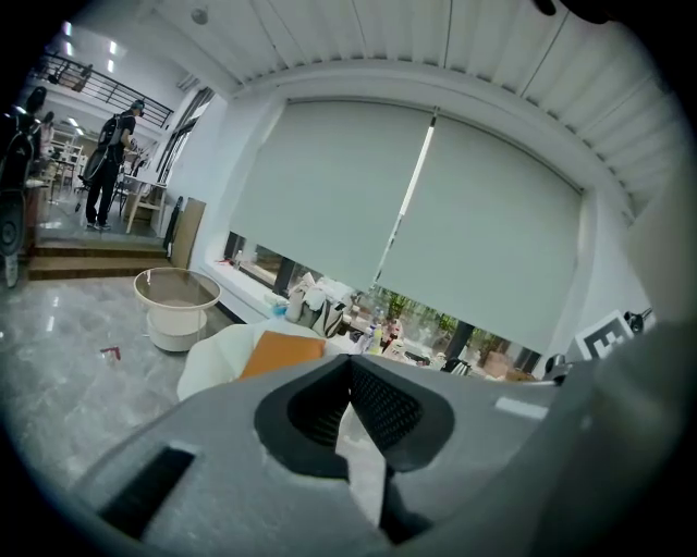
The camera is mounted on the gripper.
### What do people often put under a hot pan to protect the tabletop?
A trivet

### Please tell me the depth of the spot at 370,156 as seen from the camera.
around 1.22 m

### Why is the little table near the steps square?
It isn't square; the table near the steps has a round top.

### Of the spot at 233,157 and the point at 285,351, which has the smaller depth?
the point at 285,351

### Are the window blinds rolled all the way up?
No, they are pulled most of the way down, leaving a gap at the bottom.

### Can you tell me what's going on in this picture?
A fisheye view from above a gripper shows a bright indoor space with a cluttered windowsill, a small round table, and a person standing in the background area on the left.

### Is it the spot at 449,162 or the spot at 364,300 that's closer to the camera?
the spot at 449,162

